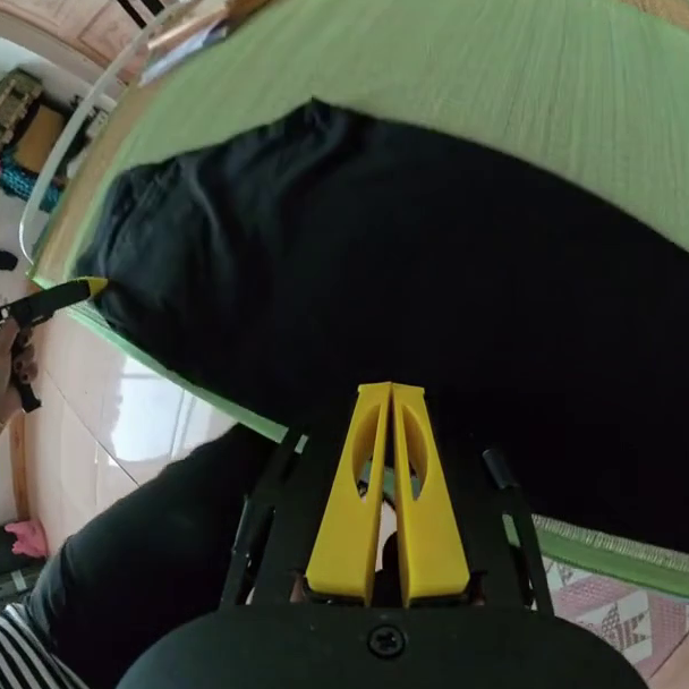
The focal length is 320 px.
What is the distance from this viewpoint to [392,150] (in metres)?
0.341

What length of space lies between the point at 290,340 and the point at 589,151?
391 millimetres

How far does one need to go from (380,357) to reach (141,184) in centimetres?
60.0

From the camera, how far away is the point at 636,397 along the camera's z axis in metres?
0.198

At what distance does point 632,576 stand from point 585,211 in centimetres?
36.4

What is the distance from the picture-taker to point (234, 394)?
1.138 ft

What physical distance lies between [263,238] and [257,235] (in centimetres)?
1.2

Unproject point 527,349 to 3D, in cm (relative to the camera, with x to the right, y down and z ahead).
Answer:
(15.5, 0.0, 24.5)

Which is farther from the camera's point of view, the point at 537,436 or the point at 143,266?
the point at 143,266

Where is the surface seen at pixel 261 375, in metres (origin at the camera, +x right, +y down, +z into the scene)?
(-0.090, 0.031, 0.338)

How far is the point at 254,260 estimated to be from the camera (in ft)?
1.227

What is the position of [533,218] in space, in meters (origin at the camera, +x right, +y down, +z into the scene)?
(0.175, -0.129, 0.265)

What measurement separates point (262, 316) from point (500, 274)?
0.809 feet

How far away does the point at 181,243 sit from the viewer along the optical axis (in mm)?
434

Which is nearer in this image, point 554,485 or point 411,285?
point 554,485

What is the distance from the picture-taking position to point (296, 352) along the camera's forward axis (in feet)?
1.073

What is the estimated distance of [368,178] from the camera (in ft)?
1.125

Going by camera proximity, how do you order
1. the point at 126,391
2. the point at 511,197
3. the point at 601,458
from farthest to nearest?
the point at 126,391 > the point at 511,197 > the point at 601,458

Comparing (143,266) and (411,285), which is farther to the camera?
(143,266)

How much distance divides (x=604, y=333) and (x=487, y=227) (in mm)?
147

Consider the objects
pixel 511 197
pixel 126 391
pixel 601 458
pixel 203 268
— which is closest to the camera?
pixel 601 458

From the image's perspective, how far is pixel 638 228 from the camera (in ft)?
0.723

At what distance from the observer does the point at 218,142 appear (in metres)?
0.487
